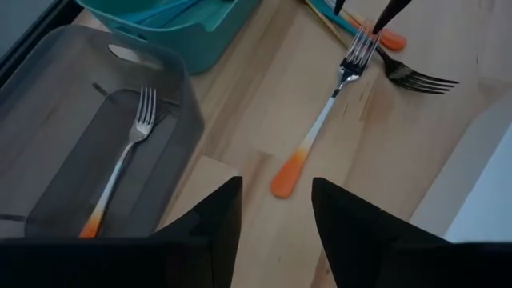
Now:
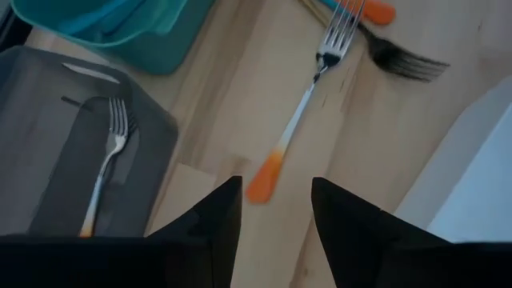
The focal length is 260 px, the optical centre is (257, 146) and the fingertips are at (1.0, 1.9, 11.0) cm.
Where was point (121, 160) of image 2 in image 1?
[142, 149]
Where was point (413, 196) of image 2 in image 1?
[431, 197]
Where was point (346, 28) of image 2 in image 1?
[365, 50]
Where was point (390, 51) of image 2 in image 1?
[404, 71]
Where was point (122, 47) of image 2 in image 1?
[174, 35]
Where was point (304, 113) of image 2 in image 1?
[328, 117]
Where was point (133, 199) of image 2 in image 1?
[152, 186]
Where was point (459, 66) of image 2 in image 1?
[464, 86]
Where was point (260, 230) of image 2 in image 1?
[281, 225]
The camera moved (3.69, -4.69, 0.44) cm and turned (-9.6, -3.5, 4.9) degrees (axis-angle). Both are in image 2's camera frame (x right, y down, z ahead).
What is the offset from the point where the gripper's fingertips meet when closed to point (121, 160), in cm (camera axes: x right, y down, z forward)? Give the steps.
In image 1: (142, 149)
Lens distortion: small
Without the rotation = (142, 149) rotated by (9.6, 3.5, -4.9) degrees = (158, 115)
Disparity in y = 115 − 160 = -45 px
Pixels from centre = 115 − 146 = -31 px
Depth = (focal length × move down − pixels from centre × move ahead) / disparity = (260 × (-4.69) − (-31) × 0.44) / (-45) = (-1219.4 − (-13.64)) / (-45) = -1205.76 / (-45) = 26.8 cm
Right of the camera = (x − centre x) × depth / focal length = (121 − 257) × 26.8 / 260 = -14.0 cm
Down from the camera = (y − centre y) × depth / focal length = (160 − 146) × 26.8 / 260 = 1.4 cm
From the fingertips = (right, down, depth) − fingertips = (-14.0, 1.4, 26.8) − (1.0, 1.9, 11.0) = (-15.0, -0.5, 15.8) cm
Would closing now pinch that exact spot? no
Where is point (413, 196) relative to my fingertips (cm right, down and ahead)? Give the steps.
In image 1: (431, 197)
Lens distortion: small
Without the rotation = (431, 197) rotated by (9.6, 3.5, -4.9) degrees = (454, 138)
Disparity in y = 138 − 196 = -58 px
Pixels from centre = 138 − 146 = -8 px
Depth = (focal length × move down − pixels from centre × move ahead) / disparity = (260 × (-4.69) − (-8) × 0.44) / (-58) = (-1219.4 − (-3.52)) / (-58) = -1215.88 / (-58) = 21.0 cm
Right of the camera = (x − centre x) × depth / focal length = (413 − 257) × 21.0 / 260 = 12.6 cm
Down from the camera = (y − centre y) × depth / focal length = (196 − 146) × 21.0 / 260 = 4.0 cm
From the fingertips = (right, down, depth) − fingertips = (12.6, 4.0, 21.0) − (1.0, 1.9, 11.0) = (11.6, 2.1, 10.0) cm
Would closing now pinch that exact spot? no
